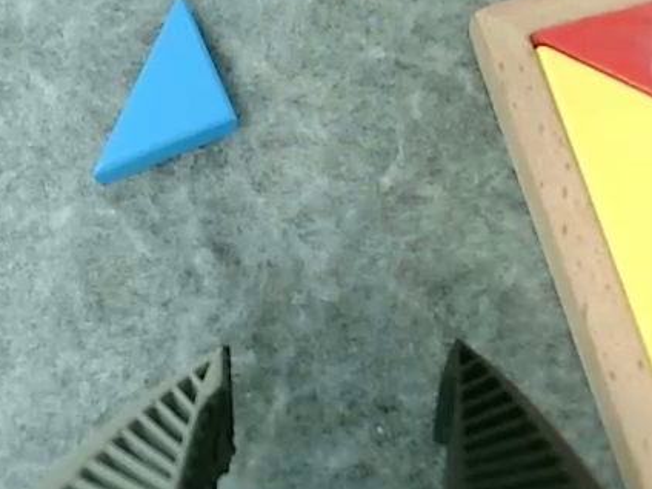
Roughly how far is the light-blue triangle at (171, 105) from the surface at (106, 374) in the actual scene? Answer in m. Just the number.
0.059
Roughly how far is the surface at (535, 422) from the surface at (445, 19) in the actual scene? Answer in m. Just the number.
0.092
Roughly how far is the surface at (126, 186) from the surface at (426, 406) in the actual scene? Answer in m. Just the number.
0.080
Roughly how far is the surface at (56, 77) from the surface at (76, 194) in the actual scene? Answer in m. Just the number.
0.028
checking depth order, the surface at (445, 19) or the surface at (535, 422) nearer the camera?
surface at (535, 422)
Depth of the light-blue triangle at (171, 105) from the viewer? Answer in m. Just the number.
0.152
